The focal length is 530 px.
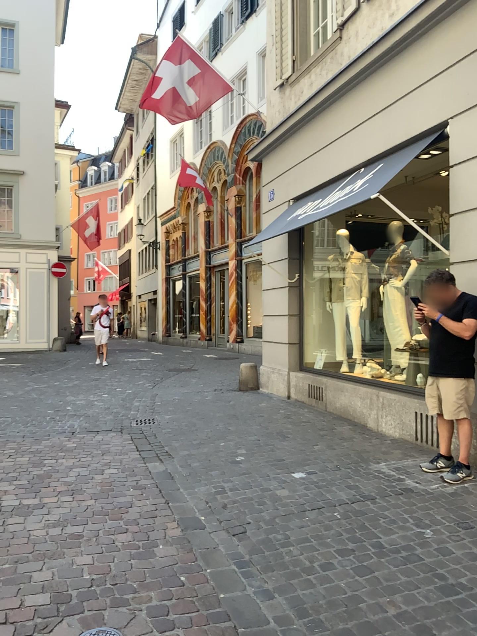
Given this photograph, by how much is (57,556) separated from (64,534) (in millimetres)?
278

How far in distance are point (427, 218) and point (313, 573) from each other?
10.1 feet

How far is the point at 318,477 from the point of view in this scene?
160 inches

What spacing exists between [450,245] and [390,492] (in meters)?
2.06

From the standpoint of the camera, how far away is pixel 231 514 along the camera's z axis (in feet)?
11.2

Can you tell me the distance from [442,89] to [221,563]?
409 cm

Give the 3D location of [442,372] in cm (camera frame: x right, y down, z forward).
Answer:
(148, 41, 390)

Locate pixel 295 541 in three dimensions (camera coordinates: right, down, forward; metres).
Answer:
(0.31, 1.26, 2.99)

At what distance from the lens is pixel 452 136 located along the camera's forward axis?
440 centimetres

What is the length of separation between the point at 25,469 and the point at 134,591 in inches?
87.0

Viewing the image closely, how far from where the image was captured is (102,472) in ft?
13.9

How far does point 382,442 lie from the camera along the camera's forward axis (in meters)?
4.99

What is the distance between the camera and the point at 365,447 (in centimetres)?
482

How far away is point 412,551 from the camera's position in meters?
2.83

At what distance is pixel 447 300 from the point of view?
3.96 meters

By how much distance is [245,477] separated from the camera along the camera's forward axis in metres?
4.12

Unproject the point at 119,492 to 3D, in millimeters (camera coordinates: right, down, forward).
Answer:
(-852, 1246, 3787)
